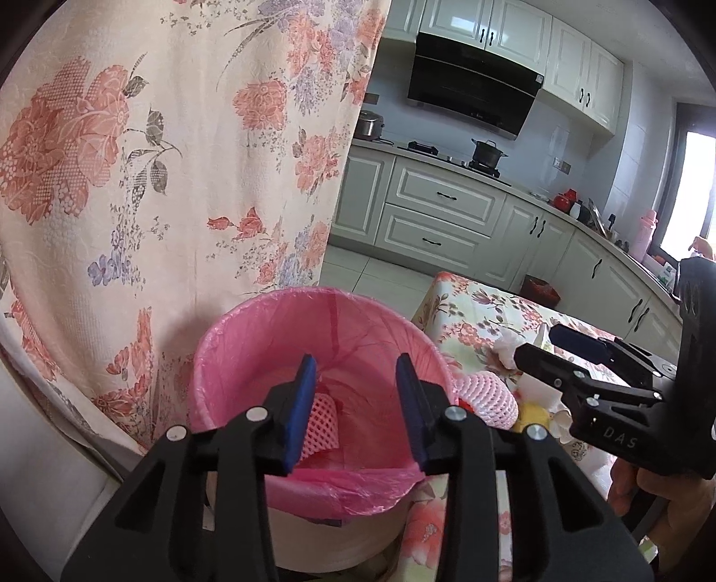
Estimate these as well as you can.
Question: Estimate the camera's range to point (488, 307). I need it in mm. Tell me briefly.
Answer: In camera coordinates, point (488, 307) has a depth of 520 mm.

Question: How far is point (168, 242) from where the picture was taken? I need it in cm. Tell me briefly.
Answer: The distance from the camera to point (168, 242) is 21 cm.

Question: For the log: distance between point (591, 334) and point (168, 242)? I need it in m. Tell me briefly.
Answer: The estimated distance from point (168, 242) to point (591, 334) is 0.87 m.

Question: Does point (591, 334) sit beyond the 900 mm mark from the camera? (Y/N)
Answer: N

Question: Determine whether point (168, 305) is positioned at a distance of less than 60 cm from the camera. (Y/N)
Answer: Y

